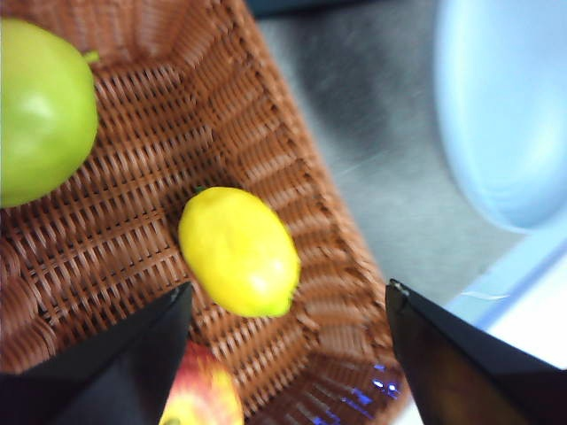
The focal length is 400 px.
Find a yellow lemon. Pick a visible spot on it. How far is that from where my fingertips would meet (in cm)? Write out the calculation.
Where the fingertips would meet: pixel (289, 294), depth ≈ 13.3 cm
Yellow lemon: pixel (240, 251), depth ≈ 20.3 cm
Ahead = object depth - fingertip depth = 20.3 - 13.3 = 7.0 cm
Right of the fingertips ≈ -2.5 cm
Down from the fingertips ≈ -0.8 cm
Total distance = √(ahead² + right² + down²) = √(7.0² + (-2.5)² + (-0.8)²) = 7.5 cm
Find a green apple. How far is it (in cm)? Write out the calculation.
Pixel: (40, 110)
Edge pixels: (49, 32), (49, 193)
Apparent span = 193 - 32 = 161 px
Physical span ≈ 7.2 cm
Distance from the camera = focal length · physical span / apparent span = 400 · 7.2 / 161 = 17.9 cm
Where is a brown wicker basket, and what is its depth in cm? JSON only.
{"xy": [143, 133], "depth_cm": 24.4}
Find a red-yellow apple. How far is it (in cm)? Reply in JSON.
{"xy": [205, 390], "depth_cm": 17.5}
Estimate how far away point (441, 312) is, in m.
0.100
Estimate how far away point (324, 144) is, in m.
0.318
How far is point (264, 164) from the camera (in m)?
0.251
